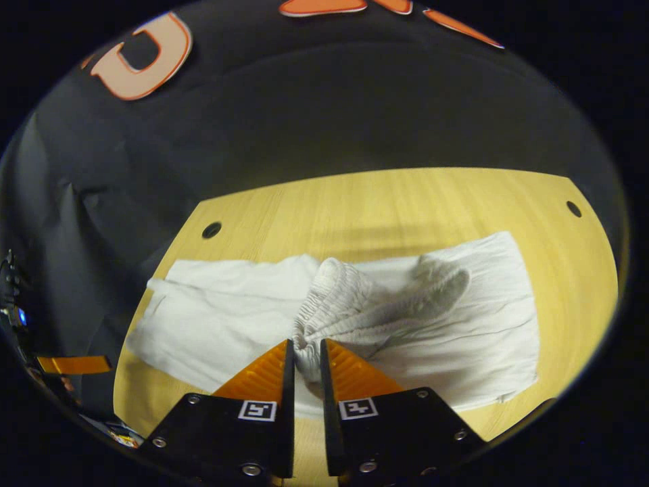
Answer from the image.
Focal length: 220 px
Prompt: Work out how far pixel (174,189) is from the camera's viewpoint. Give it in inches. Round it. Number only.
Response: 13

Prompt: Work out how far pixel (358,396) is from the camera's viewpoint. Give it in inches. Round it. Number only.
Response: 3

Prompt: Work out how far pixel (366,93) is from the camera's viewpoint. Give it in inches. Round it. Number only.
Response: 9

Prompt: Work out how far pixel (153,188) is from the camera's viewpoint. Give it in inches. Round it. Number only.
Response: 13

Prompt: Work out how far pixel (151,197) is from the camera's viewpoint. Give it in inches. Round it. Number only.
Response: 13

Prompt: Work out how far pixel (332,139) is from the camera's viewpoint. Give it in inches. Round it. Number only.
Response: 11

